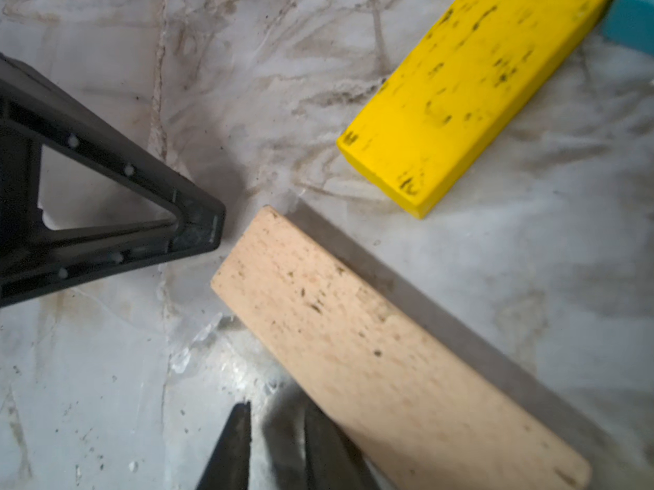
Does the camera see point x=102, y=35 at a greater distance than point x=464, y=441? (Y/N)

Y.

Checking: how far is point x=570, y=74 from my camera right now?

101 mm.

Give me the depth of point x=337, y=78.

121 mm.

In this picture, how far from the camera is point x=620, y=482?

84 mm.

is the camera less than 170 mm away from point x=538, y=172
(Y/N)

Y.

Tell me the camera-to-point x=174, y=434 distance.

112 mm.

